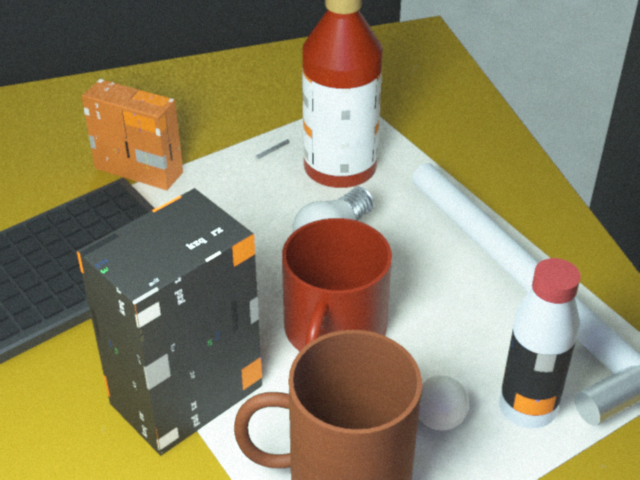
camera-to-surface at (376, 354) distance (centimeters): 68.1
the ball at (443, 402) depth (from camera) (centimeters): 72.6
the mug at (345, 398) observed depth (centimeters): 71.7
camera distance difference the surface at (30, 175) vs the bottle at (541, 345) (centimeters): 27.7
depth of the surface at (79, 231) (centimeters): 88.9
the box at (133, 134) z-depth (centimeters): 92.2
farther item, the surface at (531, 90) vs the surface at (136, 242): surface at (531, 90)
